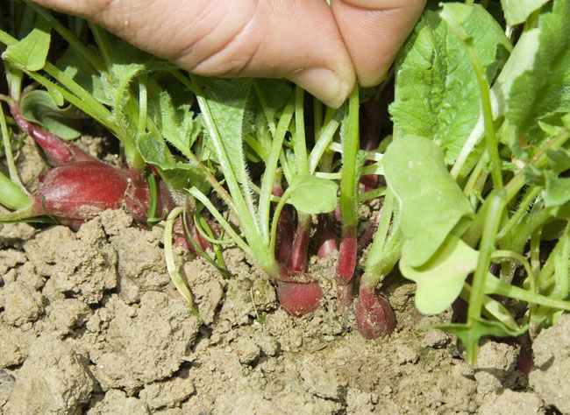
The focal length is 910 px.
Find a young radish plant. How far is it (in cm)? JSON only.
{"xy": [270, 191], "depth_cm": 28.8}
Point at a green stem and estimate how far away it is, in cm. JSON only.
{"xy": [484, 98], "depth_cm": 24.3}
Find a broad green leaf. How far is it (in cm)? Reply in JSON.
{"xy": [444, 78], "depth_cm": 27.5}
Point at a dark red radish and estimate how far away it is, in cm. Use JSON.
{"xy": [80, 192], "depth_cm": 30.8}
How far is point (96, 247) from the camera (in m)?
0.300
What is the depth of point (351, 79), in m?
0.277
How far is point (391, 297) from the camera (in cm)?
29.6
